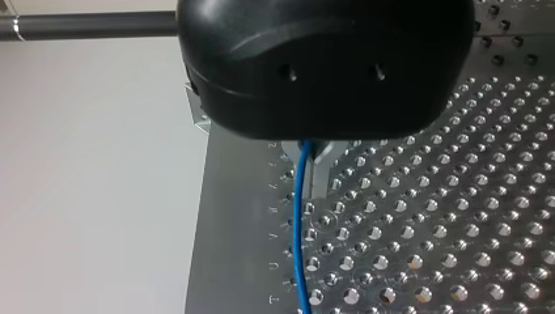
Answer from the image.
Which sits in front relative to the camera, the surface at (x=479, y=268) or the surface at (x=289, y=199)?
the surface at (x=479, y=268)

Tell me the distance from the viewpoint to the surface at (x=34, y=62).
43.2 centimetres

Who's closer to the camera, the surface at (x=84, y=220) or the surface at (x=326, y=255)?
the surface at (x=326, y=255)

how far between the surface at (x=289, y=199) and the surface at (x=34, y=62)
34.7 centimetres

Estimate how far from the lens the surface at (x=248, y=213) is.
26.0 centimetres

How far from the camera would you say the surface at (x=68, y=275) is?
25.1 centimetres

